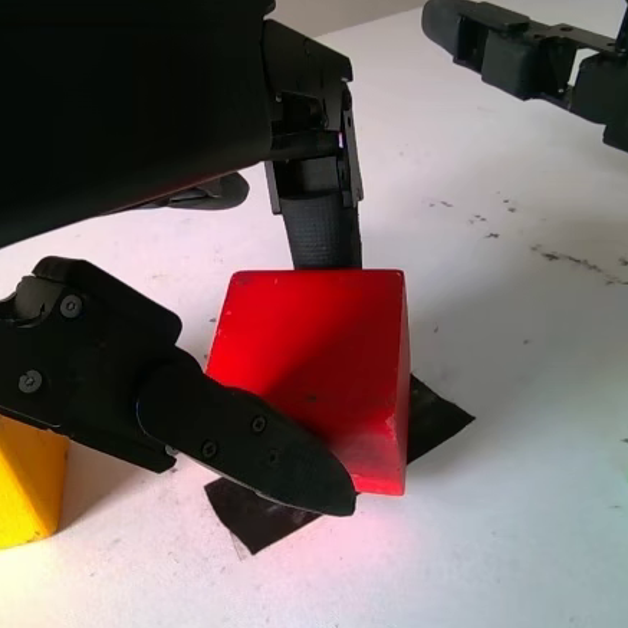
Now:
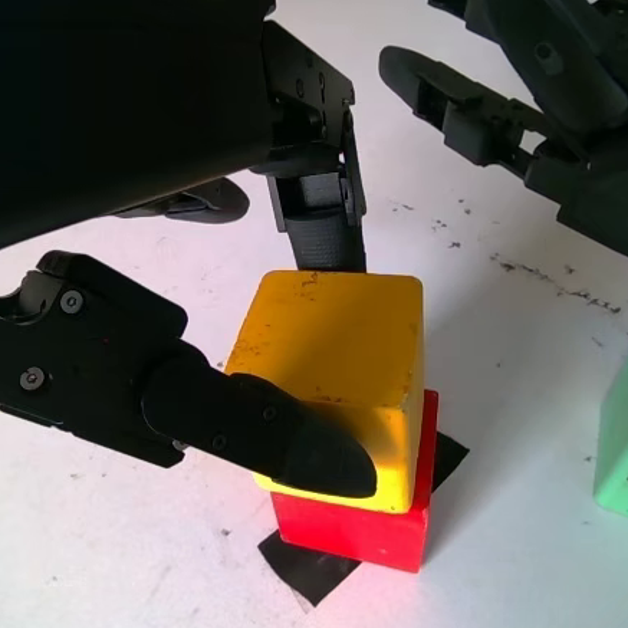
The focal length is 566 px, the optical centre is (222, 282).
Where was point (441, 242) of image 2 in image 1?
[478, 232]
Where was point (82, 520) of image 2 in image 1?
hidden
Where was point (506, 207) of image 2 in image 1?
[555, 206]
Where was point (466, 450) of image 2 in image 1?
[470, 418]
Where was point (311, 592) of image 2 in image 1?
[251, 540]
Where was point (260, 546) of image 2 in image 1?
[207, 487]
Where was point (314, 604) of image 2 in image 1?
[252, 552]
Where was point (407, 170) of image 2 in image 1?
[451, 174]
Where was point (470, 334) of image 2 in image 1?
[496, 312]
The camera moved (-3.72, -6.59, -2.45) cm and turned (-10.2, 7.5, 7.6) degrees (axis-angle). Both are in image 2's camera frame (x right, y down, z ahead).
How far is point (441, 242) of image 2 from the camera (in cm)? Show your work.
Match in image 1: (478, 232)
Lens distortion: small
With the camera's turn undone = (478, 232) rotated by (10.2, -7.5, -7.6) degrees = (386, 104)
Parallax in y = 104 − 242 = -138 px
Pixels from centre = 104 − 282 = -178 px
Depth = (focal length × move down − pixels from centre × move ahead) ÷ parallax = (566 × (-6.59) − (-178) × (-2.45)) ÷ (-138) = (-3729.94 − 436.1) ÷ (-138) = -4166.04 ÷ (-138) = 30.2 cm
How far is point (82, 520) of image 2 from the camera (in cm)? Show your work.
Match in image 1: hidden, so can't triangulate
Estimated depth ≈ 23.6 cm
